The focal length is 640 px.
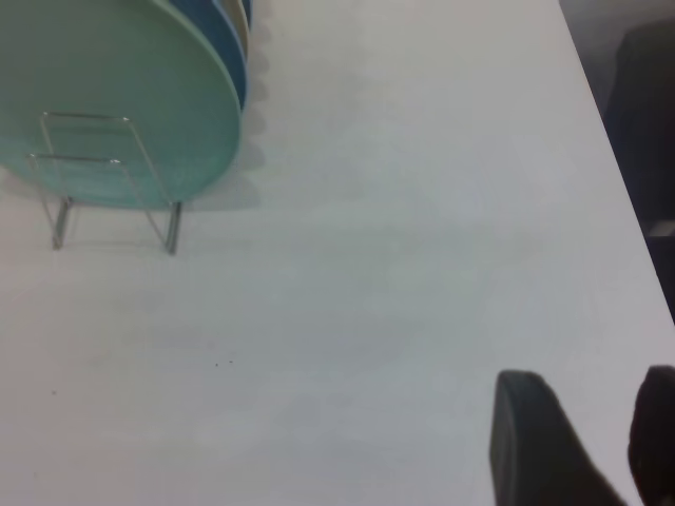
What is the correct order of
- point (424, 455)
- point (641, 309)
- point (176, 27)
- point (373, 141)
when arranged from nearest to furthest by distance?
point (176, 27) → point (424, 455) → point (641, 309) → point (373, 141)

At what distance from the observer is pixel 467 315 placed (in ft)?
1.562

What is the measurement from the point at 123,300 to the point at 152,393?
0.075m

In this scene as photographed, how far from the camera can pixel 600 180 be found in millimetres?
548

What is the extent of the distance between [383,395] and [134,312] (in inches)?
7.36

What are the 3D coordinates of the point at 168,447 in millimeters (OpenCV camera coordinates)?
(-105, 122, 416)

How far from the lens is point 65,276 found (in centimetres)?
47.5

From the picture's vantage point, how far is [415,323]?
1.544 ft

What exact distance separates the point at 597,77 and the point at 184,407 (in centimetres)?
74.9

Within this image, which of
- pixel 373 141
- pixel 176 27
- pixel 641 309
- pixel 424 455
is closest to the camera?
pixel 176 27

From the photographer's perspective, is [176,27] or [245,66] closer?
[176,27]

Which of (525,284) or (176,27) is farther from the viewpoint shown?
(525,284)

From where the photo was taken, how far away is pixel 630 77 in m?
0.883

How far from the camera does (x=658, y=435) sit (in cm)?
11.8

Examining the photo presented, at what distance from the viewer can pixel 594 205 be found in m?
0.535

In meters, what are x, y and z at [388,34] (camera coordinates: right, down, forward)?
(0.055, -0.219, 0.629)

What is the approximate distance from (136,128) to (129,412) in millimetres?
190

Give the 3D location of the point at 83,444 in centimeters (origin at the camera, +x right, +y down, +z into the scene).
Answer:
(-15.9, 11.9, 41.4)

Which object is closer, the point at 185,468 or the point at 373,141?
the point at 185,468

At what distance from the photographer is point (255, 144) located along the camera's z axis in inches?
21.60

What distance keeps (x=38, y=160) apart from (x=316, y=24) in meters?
0.301

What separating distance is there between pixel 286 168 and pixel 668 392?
0.444 metres

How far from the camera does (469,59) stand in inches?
24.28
